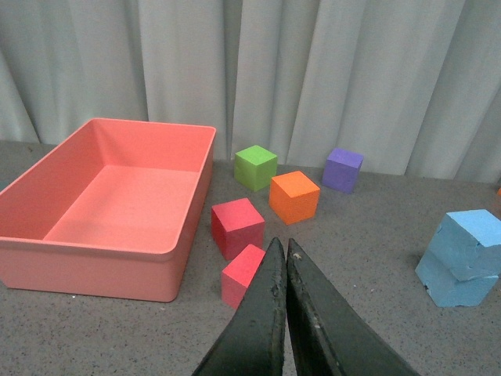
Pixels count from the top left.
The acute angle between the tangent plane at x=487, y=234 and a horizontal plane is 2°.
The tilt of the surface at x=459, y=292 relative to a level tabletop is 88°.
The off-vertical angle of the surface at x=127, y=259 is 8°.
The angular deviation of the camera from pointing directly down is 56°.
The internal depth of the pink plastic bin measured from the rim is 10.0 centimetres.
